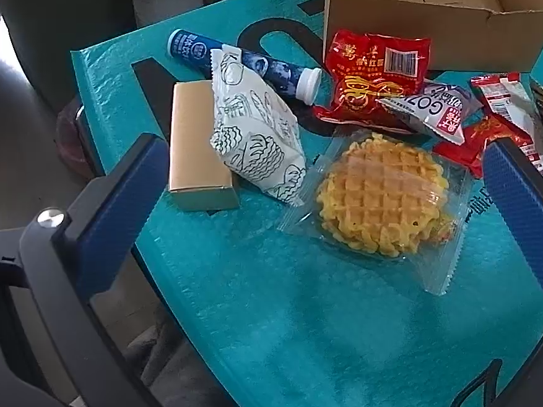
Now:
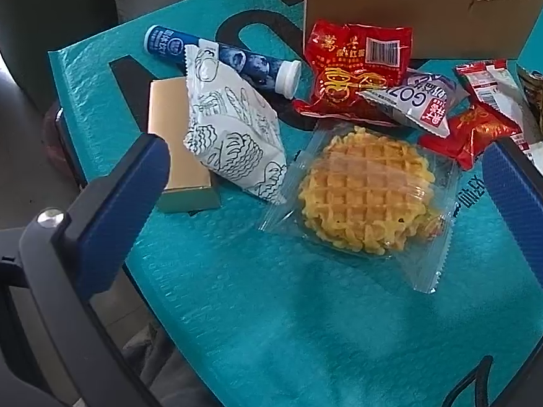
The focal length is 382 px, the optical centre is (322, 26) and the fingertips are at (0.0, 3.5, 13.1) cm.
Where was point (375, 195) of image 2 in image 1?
[391, 198]
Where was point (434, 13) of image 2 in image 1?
[451, 26]
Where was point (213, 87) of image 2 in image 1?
[238, 90]
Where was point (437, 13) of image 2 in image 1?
[454, 26]
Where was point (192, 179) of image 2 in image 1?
[212, 179]
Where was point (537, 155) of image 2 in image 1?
out of view
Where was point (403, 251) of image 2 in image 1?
[416, 253]
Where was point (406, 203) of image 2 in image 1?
[421, 207]
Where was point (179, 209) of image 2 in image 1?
[198, 208]
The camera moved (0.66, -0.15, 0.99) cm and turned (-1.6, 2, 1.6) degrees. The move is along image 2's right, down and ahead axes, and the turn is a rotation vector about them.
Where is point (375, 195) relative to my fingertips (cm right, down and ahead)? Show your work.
Same point in image 1: (391, 198)
Lens distortion: too large to triangulate
Depth by eye ≈ 22.3 cm
Right of the camera ≈ 3.4 cm
Down from the camera ≈ 10.7 cm
Offset = (right, down, depth) - fingertips = (3.4, 10.7, 22.3) - (0.0, 3.5, 13.1) = (3.4, 7.2, 9.2) cm
Between the fingers? no
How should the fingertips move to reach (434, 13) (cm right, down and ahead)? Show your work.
Same point in image 1: (451, 26)
Lens distortion: small
Corrected for the turn = (451, 26) rotated by (1.6, -2, -1.6) degrees = (436, 12)
Shift in x = 436 - 434 = 2 px, too small to triangulate
Depth by eye ≈ 32.6 cm
Right of the camera ≈ 9.9 cm
Down from the camera ≈ -1.1 cm
Offset = (right, down, depth) - fingertips = (9.9, -1.1, 32.6) - (0.0, 3.5, 13.1) = (9.9, -4.6, 19.5) cm
Between the fingers? no
